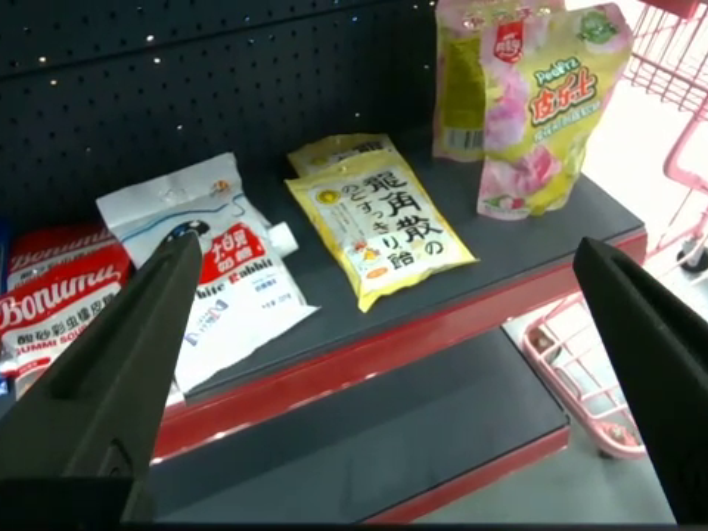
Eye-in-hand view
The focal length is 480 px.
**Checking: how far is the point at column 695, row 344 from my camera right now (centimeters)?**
9.1 centimeters

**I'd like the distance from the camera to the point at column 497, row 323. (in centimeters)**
50.0 centimeters

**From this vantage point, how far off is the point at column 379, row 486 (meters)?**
0.725 meters

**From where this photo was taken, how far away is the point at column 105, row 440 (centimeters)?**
7.4 centimeters

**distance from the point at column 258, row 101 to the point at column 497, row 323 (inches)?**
14.3 inches

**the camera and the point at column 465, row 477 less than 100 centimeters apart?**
yes

